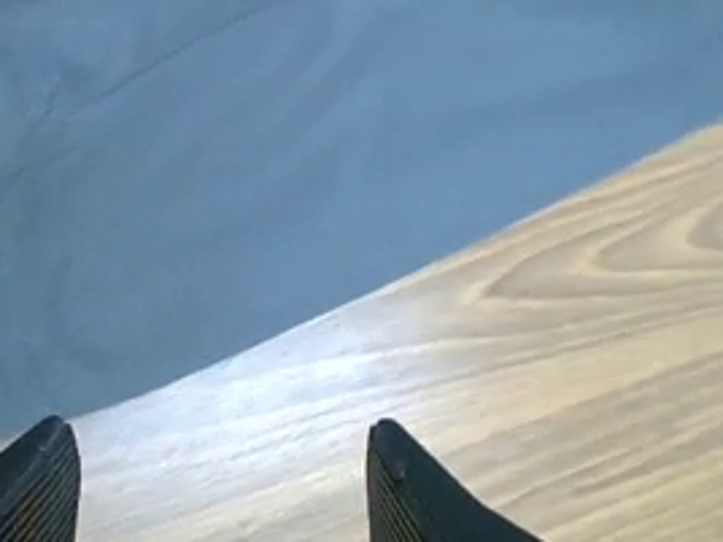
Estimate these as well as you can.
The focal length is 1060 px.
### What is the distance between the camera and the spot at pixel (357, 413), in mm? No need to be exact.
303 millimeters.

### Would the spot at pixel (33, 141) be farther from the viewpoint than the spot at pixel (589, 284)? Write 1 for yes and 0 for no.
0

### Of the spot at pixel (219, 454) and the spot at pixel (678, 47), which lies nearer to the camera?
The spot at pixel (219, 454).

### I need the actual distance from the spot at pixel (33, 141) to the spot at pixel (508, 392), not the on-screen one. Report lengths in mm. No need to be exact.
169 millimeters.

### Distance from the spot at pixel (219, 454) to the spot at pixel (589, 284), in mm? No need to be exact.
139 millimeters.

